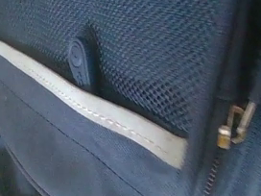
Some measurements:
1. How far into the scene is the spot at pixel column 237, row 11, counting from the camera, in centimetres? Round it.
9
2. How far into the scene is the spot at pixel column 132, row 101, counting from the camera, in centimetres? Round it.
13
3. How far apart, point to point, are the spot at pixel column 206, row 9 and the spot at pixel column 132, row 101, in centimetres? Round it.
4
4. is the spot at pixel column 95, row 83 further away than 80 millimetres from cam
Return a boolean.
true
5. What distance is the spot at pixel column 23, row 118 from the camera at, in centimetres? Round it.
21
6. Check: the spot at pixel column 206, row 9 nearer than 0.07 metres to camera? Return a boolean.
false
